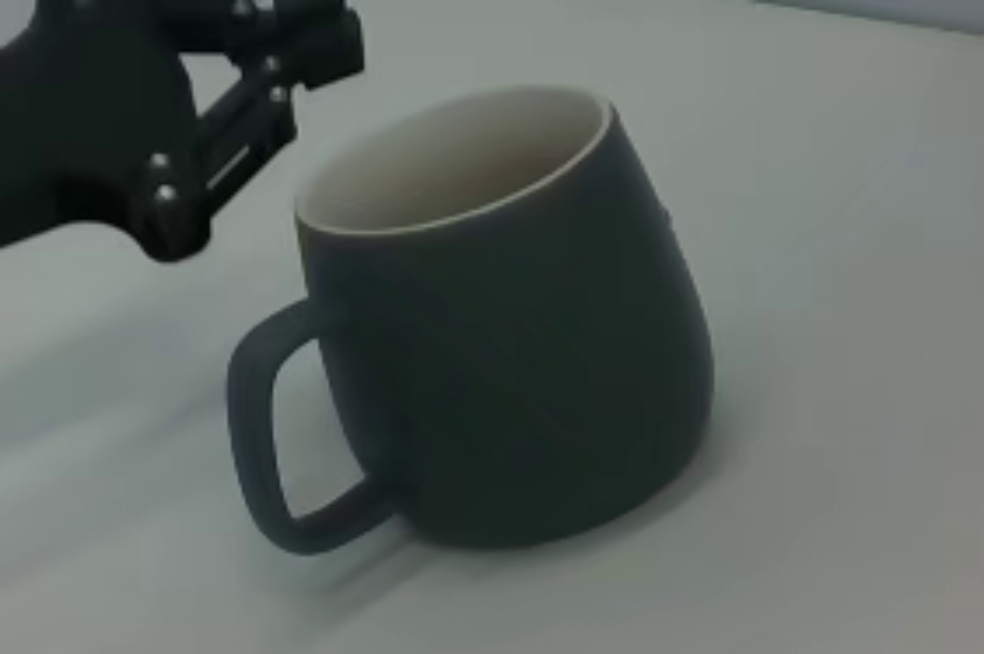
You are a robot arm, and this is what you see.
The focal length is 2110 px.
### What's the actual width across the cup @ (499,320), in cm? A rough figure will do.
11 cm.

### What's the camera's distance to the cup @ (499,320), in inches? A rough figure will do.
19 in.

